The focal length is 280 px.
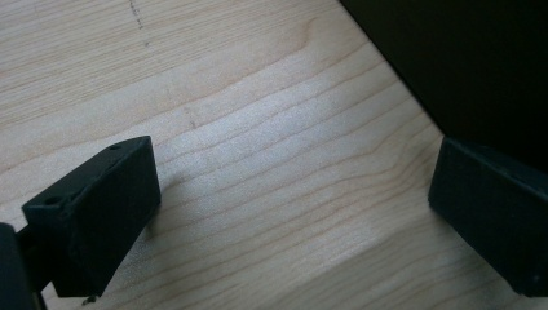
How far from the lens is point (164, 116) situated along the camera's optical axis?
0.11 m

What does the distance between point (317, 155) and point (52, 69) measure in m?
0.11

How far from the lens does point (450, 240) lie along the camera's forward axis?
9.3 cm

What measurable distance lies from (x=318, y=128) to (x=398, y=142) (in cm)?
3.1

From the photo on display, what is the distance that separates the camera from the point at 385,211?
9.6 cm

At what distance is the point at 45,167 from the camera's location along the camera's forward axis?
0.10 m

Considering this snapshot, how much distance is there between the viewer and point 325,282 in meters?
0.09

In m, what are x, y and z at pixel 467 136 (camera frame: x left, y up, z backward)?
(-0.067, 0.007, -0.096)

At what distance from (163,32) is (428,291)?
0.14 m

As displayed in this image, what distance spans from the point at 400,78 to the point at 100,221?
0.12m

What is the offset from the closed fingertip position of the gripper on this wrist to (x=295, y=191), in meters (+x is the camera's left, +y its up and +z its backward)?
(0.002, -0.011, 0.013)

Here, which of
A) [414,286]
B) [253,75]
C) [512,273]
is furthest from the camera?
[253,75]

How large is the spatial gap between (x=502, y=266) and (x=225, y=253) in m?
0.07

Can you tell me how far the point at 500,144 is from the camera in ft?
0.28

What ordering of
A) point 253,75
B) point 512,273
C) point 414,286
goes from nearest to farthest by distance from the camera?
point 512,273, point 414,286, point 253,75

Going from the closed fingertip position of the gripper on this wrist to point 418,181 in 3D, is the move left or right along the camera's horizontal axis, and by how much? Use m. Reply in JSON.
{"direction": "right", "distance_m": 0.042}

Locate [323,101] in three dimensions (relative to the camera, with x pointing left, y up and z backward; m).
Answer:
(-0.020, 0.022, -0.112)

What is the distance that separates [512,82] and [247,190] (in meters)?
0.08

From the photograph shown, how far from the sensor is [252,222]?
0.09 metres

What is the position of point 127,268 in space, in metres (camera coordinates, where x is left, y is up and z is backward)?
(0.047, -0.036, -0.088)

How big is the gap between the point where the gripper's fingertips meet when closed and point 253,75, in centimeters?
4.0

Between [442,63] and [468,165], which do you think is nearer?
[468,165]

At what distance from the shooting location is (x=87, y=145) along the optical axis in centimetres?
10.3

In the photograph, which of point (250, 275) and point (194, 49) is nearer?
point (250, 275)

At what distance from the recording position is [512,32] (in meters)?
0.07

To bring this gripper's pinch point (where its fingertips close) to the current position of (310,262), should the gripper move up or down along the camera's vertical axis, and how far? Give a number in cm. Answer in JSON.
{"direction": "down", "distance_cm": 3.3}

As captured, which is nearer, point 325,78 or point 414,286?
point 414,286
